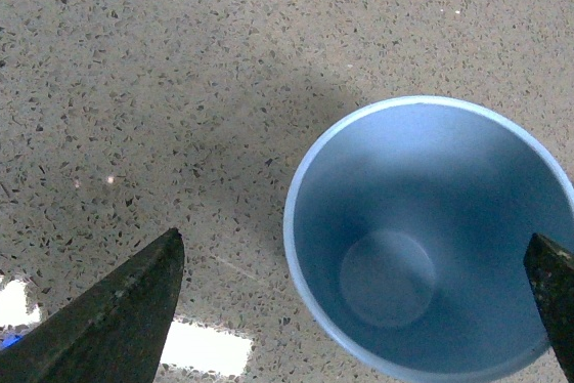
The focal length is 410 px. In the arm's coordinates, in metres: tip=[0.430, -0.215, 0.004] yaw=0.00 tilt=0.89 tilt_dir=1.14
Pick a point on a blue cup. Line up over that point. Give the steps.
Blue cup: at (377, 247)
Spot straight below the gripper: (232, 265)
Gap right in the image ≈ 0.054 m
Gap up in the image ≈ 0.010 m
Image right, in the arm's axes = (cos(yaw), sin(yaw)) = (cos(0.00), sin(0.00)) = (1.000, 0.000)
Image up, in the arm's axes = (-sin(yaw), cos(yaw)) = (0.000, 1.000)
Move = gap right × image right + gap up × image up = 0.054 × (1.000, 0.000) + 0.010 × (0.000, 1.000) = (0.054, 0.010) m
Goal = tip + move = (0.430, -0.215) + (0.054, 0.010) = (0.484, -0.205) m
Distance to move = √(0.054² + 0.010²) = 0.055 m
Lined up before moving (within 0.02 m)? 0.055 ≥ 0.02, so no
